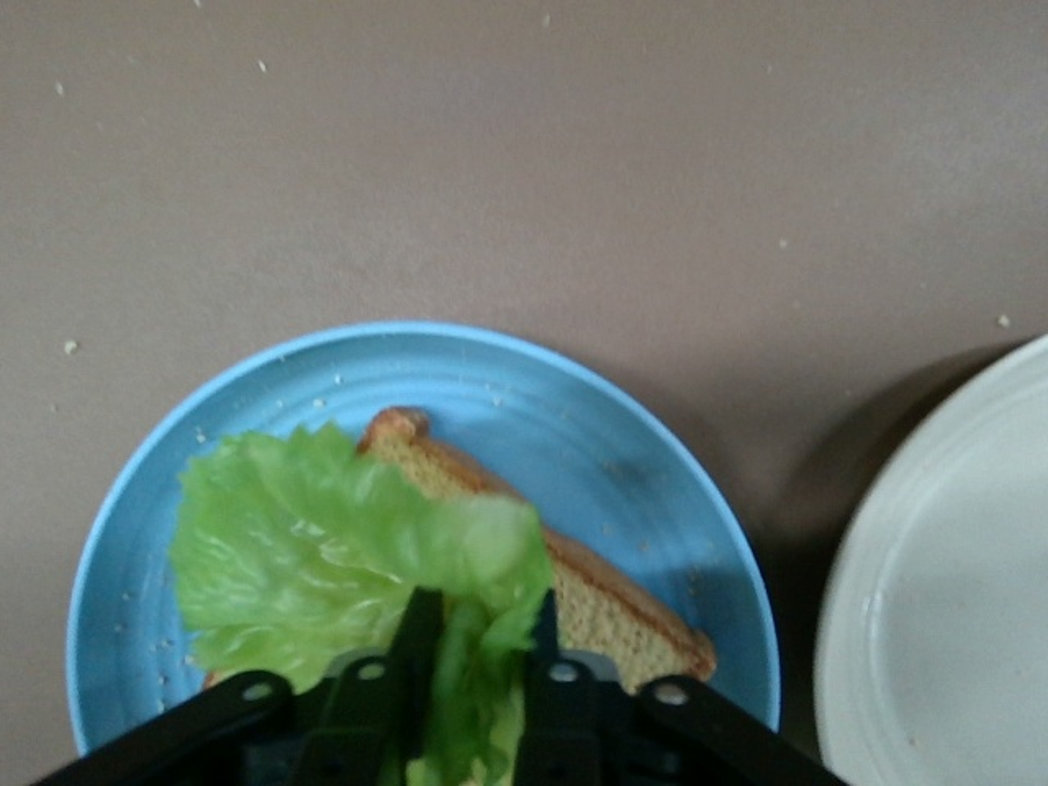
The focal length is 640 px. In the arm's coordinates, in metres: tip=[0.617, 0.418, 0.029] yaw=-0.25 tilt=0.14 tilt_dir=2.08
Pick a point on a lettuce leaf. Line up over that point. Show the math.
Lettuce leaf: at (328, 549)
Going straight down, the gripper lands at: (485, 626)
Error right in the picture: about -0.032 m
Error up in the picture: about 0.026 m
Picture right, in the arm's axes = (cos(yaw), sin(yaw)) = (cos(-0.25), sin(-0.25)) = (0.969, -0.247)
Picture up, in the arm's axes = (-sin(yaw), cos(yaw)) = (0.247, 0.969)
Move = error right * picture right + error up * picture up = -0.032 * (0.969, -0.247) + 0.026 * (0.247, 0.969) = (-0.025, 0.033) m
Target = tip + move = (0.617, 0.418) + (-0.025, 0.033) = (0.592, 0.451) m
Distance to move = sqrt((-0.025)^2 + 0.033^2) = 0.041 m
Lined up to begin with (within 0.02 m)? 0.041 >= 0.02, so no
